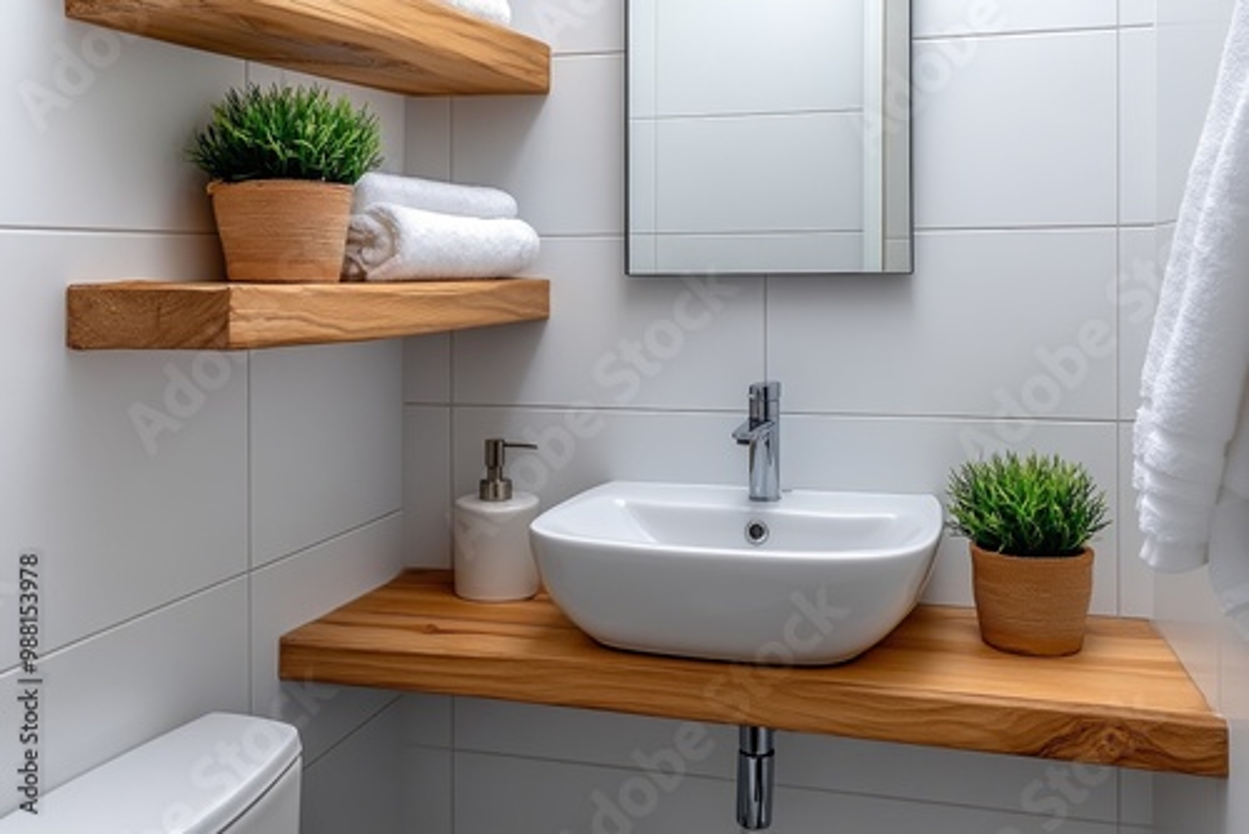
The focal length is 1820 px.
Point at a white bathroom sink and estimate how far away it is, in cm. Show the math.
Location: (735, 568)
Opposite edges: (540, 568), (930, 568)
Apparent size = 930 - 540 = 390 px
True size ≈ 36.8 cm
Distance = focal length × true size / apparent size = 1820 × 36.8 / 390 = 171.7 cm
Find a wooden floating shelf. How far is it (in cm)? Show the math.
Location: (820, 700)
Opposite edges: (288, 640), (1225, 722)
Apparent size = √((1225 - 288)² + (722 - 640)²) = 941 px
True size ≈ 90.3 cm
Distance = focal length × true size / apparent size = 1820 × 90.3 / 941 = 174.7 cm
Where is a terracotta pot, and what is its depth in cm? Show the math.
Location: (283, 228)
Opposite edges: (218, 225), (345, 233)
Apparent size = √((345 - 218)² + (233 - 225)²) = 127 px
True size ≈ 11.6 cm
Distance = focal length × true size / apparent size = 1820 × 11.6 / 127 = 166.2 cm
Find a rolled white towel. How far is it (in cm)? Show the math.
Location: (435, 245)
Opposite edges: (348, 243), (538, 245)
Apparent size = √((538 - 348)² + (245 - 243)²) = 190 px
True size ≈ 18.9 cm
Distance = focal length × true size / apparent size = 1820 × 18.9 / 190 = 181.0 cm
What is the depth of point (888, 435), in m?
2.00
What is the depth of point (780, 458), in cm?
202.7
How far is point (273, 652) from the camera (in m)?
1.86
